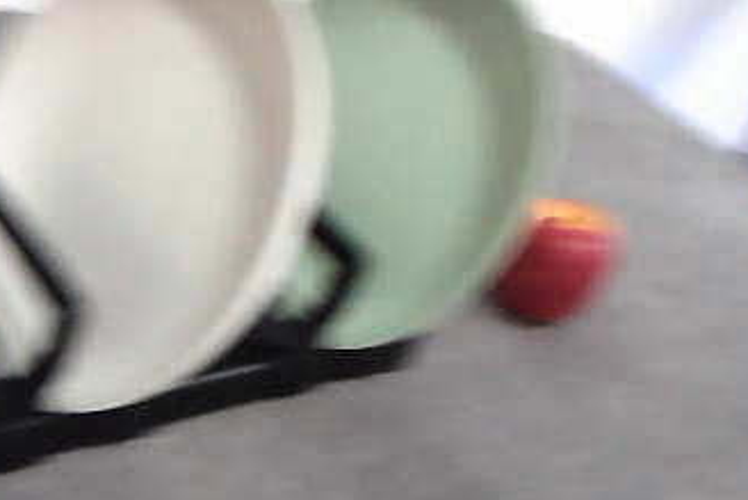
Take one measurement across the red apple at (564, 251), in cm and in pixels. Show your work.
True size: about 7.7 cm
Edge pixels: (533, 321), (586, 205)
Size in pixels = sqrt((586 - 533)^2 + (321 - 205)^2) = 128 px
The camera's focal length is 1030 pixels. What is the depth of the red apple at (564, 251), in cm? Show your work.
Depth = focal length * true size / size in pixels = 1030 * 7.7 / 128 = 62.0 cm
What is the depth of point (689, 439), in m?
0.598
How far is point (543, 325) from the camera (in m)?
0.648
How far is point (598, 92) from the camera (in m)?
1.033
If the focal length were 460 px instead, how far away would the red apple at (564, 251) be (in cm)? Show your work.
Depth = focal length * true size / size in pixels = 460 * 7.7 / 128 = 27.7 cm
